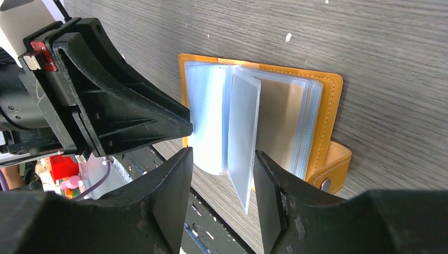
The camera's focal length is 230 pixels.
| left or right the card holder at (290,115) | right |
| the card holder at (290,115) distance along gripper axis | 20mm |
